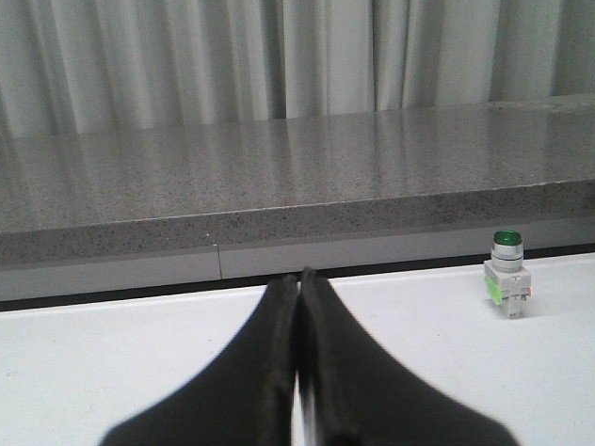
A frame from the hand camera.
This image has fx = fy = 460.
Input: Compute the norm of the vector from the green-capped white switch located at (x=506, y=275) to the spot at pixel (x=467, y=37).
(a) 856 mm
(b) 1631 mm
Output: a
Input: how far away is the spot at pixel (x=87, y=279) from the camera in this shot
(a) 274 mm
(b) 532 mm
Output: b
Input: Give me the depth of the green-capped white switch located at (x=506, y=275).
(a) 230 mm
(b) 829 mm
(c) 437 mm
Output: c
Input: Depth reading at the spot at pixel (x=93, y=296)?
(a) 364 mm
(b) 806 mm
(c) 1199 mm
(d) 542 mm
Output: d
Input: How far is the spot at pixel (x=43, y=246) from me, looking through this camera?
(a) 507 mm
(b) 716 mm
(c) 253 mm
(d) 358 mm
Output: a
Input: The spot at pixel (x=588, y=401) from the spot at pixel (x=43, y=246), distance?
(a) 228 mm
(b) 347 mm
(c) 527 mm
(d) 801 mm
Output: c
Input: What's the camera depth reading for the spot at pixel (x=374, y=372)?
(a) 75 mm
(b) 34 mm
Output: a
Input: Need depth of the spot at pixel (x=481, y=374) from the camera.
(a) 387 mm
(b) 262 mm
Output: a
